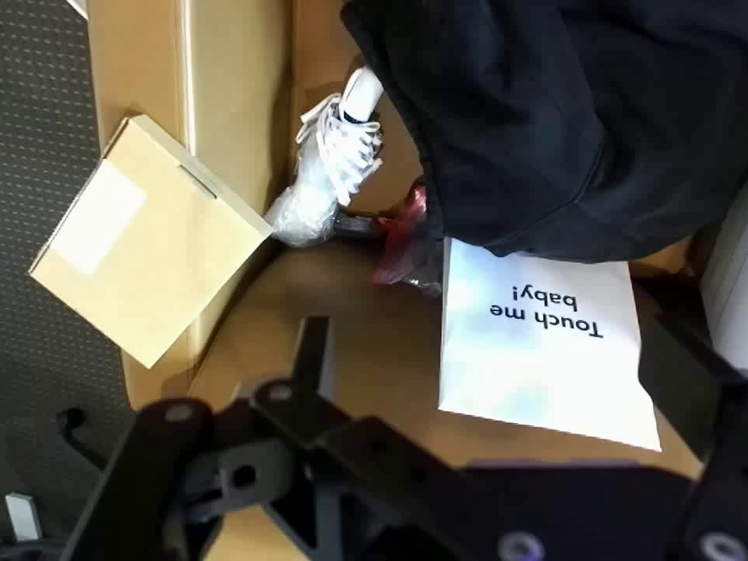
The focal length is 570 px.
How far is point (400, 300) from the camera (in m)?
0.716
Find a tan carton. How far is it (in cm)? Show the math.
Location: (149, 241)
Endpoints: (82, 190), (211, 300)
Size in the image = √((211 − 82)² + (300 − 190)²) = 170 px
True size ≈ 16.0 cm
Distance from the camera = focal length × true size ÷ size in the image = 570 × 16.0 ÷ 170 = 53.6 cm
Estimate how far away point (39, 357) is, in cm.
161.4
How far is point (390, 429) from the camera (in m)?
0.097
